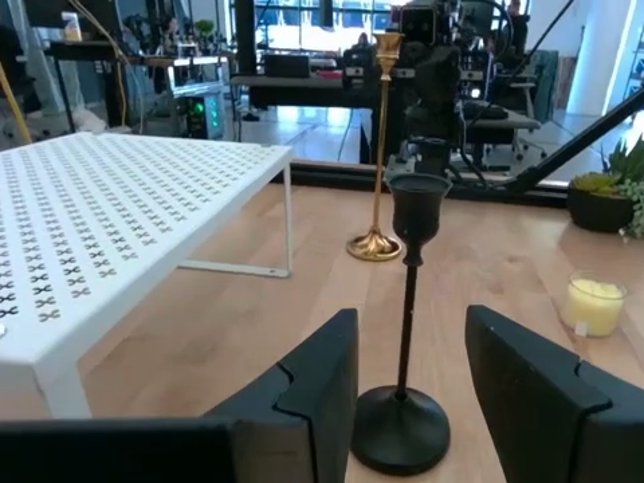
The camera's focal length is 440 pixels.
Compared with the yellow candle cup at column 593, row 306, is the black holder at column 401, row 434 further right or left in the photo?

left

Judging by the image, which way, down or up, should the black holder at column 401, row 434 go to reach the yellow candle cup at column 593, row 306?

up

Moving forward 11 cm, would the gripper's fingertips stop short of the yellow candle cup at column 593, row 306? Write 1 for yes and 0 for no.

1

